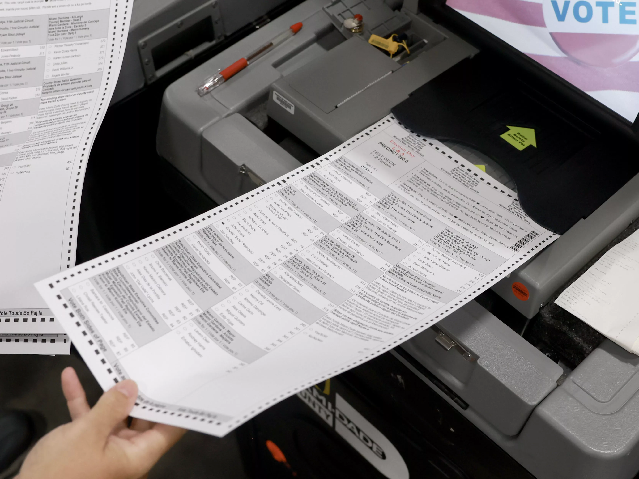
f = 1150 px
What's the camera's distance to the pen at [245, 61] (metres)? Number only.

1.059

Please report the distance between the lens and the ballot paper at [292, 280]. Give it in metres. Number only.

0.888

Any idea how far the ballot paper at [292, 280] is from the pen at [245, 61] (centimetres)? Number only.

25.7

